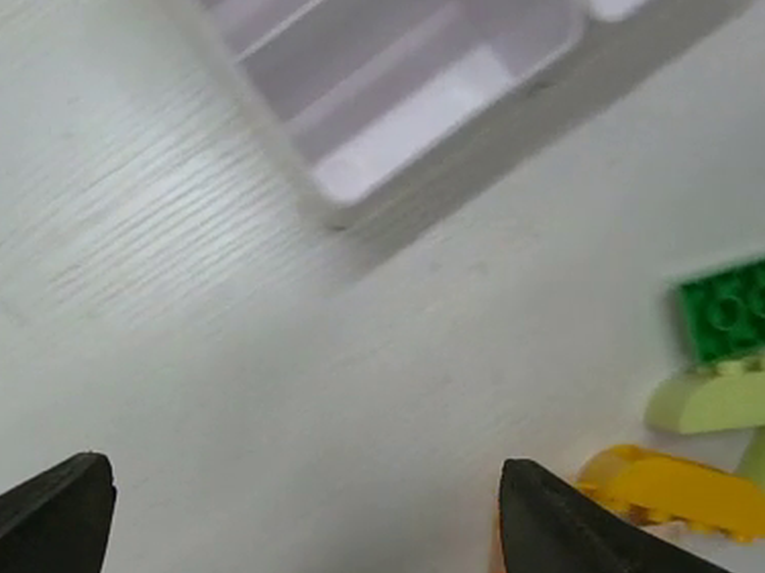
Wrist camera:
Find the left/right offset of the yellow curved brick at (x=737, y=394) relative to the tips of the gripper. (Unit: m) Something like 0.150 meters to the right.
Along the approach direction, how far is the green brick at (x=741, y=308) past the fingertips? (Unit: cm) 12.5 centimeters ahead.
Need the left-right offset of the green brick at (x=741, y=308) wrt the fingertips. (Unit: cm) Estimate: 15.5 centimeters to the right.
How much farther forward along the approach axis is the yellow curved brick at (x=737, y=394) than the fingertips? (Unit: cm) Around 9.7 centimeters to go.
